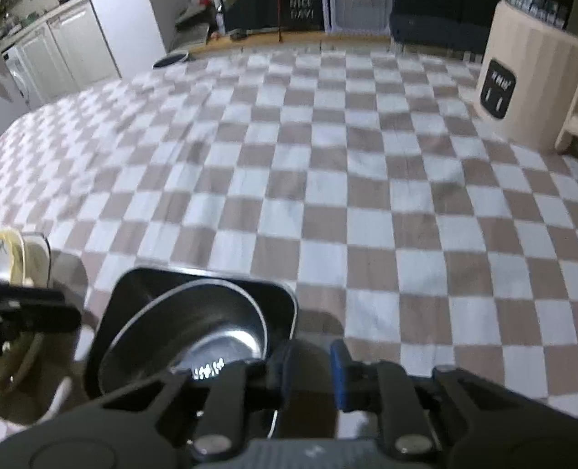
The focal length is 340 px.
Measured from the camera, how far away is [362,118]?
1.292 feet

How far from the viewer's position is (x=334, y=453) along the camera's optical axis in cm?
5.0

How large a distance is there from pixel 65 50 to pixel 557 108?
9.438 feet

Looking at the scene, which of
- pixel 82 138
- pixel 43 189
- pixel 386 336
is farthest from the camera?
pixel 82 138

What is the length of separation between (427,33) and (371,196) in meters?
1.617

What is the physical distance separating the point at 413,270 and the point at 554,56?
300 millimetres

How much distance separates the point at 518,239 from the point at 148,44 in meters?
2.402

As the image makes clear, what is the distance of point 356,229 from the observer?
0.295 meters

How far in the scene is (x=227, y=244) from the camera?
0.998 ft

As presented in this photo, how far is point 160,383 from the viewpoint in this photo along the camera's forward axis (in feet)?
0.254

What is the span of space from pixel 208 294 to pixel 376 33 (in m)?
2.070

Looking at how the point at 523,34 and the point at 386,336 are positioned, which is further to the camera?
the point at 523,34

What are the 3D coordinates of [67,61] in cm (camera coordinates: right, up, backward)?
(-173.6, 138.7, -196.6)

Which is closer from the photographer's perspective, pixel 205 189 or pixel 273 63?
pixel 205 189

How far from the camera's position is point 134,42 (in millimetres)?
1874

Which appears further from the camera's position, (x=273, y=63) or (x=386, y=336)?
(x=273, y=63)

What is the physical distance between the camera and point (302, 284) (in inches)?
10.61

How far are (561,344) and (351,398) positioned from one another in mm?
240

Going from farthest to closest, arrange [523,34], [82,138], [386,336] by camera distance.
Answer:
1. [82,138]
2. [523,34]
3. [386,336]

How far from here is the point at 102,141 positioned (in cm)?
45.4

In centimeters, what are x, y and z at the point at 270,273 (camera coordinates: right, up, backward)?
(-1.5, -3.2, -28.0)

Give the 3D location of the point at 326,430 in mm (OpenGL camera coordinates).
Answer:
(24, -132, -199)

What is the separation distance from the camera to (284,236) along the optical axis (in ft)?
0.989
